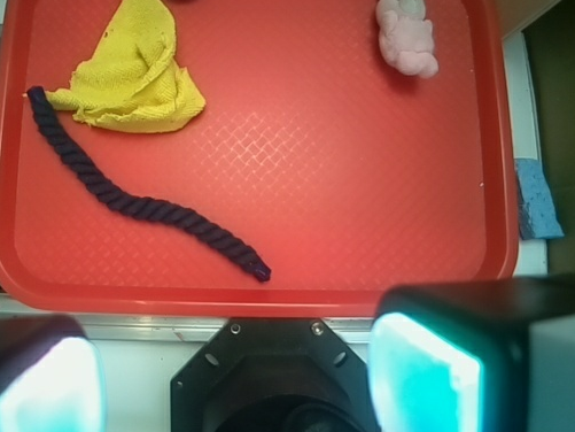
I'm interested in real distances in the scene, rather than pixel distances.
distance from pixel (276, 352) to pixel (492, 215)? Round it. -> 20 centimeters
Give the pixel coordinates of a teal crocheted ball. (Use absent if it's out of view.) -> absent
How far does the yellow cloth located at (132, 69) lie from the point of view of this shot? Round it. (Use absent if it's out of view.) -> 27 centimeters
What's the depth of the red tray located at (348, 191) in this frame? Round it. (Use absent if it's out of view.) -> 30 centimeters
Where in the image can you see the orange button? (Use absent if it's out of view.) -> absent
